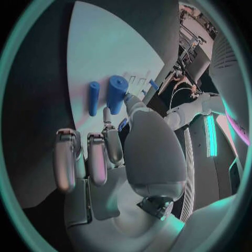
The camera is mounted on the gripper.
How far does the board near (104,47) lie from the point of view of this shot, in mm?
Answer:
65 mm.
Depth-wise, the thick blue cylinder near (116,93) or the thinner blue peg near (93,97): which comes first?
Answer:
The thinner blue peg.
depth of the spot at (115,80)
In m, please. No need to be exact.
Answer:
0.11 m.
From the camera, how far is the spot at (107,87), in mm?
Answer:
120 mm.
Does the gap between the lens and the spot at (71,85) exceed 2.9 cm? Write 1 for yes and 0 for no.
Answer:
1
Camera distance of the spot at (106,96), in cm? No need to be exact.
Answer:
14 cm.
